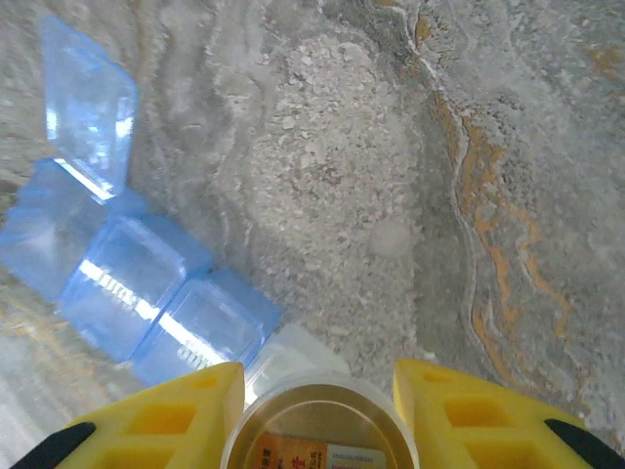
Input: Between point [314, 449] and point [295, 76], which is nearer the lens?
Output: point [314, 449]
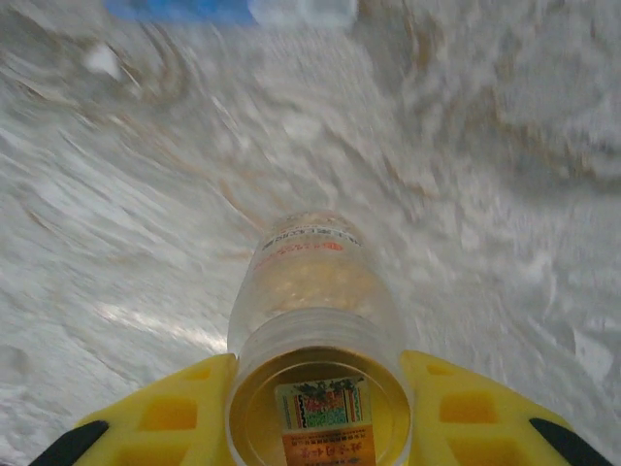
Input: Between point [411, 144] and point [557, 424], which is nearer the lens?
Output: point [557, 424]
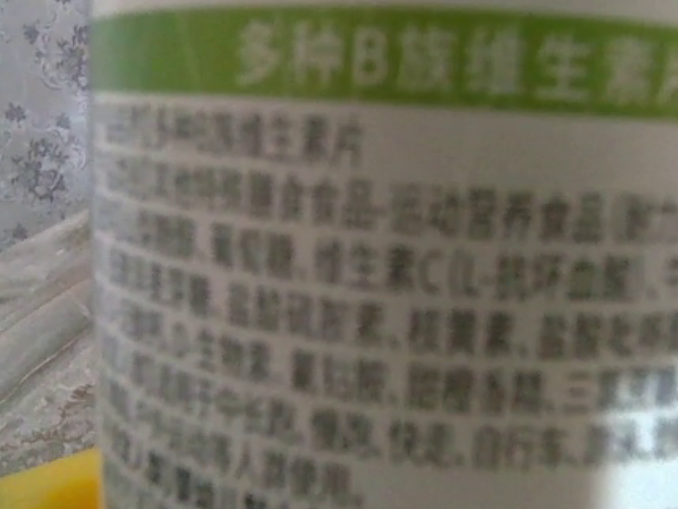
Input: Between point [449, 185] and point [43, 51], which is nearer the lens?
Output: point [449, 185]
